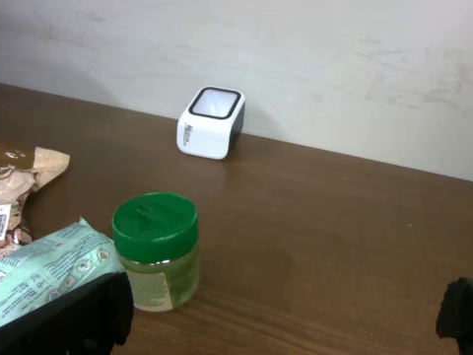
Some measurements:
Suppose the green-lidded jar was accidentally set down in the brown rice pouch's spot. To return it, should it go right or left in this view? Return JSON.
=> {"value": "right"}
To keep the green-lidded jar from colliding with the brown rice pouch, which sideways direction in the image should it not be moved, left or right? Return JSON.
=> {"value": "left"}
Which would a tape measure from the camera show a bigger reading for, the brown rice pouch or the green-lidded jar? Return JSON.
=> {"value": "the brown rice pouch"}
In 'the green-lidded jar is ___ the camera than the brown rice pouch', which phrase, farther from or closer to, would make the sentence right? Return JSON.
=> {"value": "closer to"}
